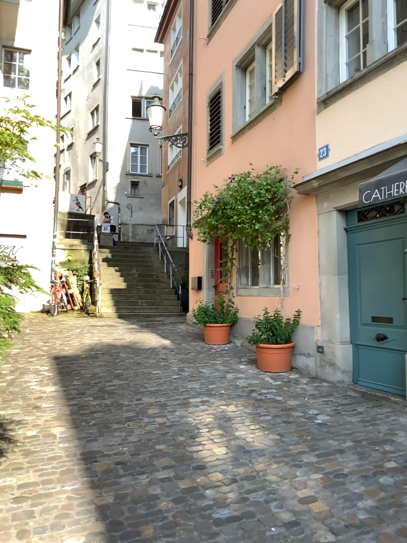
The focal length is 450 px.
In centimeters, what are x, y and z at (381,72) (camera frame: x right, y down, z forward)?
(182, -203, 462)

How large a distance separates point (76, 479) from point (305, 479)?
1.46 metres

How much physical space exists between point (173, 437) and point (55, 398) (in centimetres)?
158

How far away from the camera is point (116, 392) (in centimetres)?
473

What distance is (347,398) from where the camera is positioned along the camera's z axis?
15.0 feet

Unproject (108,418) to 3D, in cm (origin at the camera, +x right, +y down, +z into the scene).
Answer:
(-85, 131, 398)

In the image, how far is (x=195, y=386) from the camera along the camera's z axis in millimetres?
4977

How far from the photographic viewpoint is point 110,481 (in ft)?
9.35

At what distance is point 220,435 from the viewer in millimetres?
3604

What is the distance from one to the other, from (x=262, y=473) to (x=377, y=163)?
3207 mm

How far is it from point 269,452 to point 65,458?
1454mm

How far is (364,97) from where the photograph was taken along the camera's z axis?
4812mm

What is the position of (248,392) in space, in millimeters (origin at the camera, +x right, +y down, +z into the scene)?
(461, 1293, 4758)

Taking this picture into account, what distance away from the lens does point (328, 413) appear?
4098mm

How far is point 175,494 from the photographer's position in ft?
8.85

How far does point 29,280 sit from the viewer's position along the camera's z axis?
1984 millimetres
